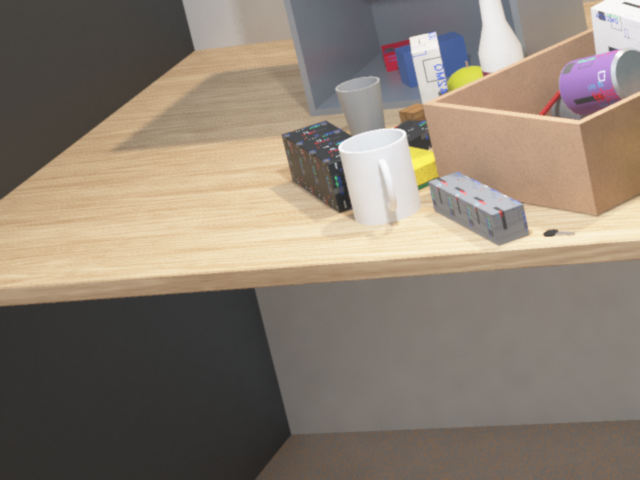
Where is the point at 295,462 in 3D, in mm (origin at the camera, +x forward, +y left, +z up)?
(4195, 46, -418)

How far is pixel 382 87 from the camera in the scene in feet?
11.515

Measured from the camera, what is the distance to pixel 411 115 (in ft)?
10.680

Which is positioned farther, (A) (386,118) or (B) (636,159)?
(A) (386,118)

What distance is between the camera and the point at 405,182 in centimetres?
291.8

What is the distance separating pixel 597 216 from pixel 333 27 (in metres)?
0.904

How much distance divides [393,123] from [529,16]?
0.844 feet

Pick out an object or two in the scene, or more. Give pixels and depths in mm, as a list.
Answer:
- mug (380, 176): 2901 mm

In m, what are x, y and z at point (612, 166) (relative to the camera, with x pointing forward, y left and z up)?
(2.770, -0.363, 0.091)

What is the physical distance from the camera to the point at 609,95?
2.872 m

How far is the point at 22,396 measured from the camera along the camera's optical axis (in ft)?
11.320

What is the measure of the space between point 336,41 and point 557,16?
363 millimetres

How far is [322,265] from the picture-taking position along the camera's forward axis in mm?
2835

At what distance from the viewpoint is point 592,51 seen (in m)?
3.122

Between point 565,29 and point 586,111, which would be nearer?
point 586,111

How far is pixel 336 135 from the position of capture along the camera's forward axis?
3099mm

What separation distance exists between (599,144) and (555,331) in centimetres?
130.8

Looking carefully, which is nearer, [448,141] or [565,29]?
[448,141]
